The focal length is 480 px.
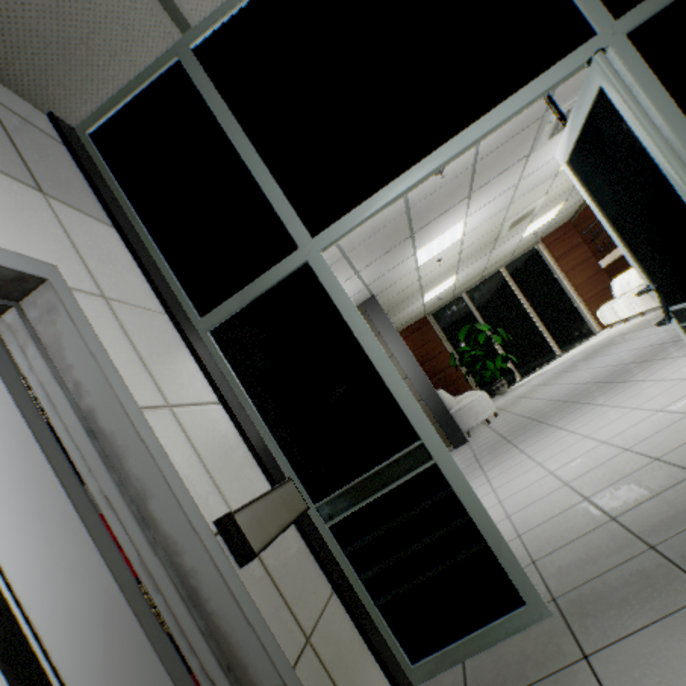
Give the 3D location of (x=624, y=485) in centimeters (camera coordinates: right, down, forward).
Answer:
(176, 90, 290)

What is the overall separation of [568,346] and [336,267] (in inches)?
410

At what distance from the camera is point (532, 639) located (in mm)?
1930

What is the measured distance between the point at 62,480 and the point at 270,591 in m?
0.78

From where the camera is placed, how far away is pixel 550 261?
14782 mm

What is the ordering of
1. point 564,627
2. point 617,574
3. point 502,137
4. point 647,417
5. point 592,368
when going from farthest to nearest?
1. point 592,368
2. point 502,137
3. point 647,417
4. point 617,574
5. point 564,627

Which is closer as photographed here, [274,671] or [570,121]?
[274,671]

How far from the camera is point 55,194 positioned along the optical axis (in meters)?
2.11

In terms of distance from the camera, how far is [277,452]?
234 cm

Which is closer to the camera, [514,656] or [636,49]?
[514,656]

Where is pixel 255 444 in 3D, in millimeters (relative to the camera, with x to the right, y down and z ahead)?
(-409, 485, 2235)

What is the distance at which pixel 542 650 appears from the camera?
1.82 meters

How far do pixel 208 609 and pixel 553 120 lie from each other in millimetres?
6964

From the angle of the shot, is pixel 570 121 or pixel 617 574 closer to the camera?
pixel 617 574

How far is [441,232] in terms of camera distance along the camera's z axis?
8280mm

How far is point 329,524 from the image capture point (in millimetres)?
2273

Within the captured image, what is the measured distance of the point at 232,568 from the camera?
1.49m

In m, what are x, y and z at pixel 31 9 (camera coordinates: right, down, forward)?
(-1.26, -1.32, 2.16)

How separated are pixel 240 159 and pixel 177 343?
3.23 ft

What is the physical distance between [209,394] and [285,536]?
2.38ft

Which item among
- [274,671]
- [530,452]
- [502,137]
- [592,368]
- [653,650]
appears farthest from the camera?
[592,368]

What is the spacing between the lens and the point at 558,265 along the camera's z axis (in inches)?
579

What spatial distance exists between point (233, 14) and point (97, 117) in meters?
0.87
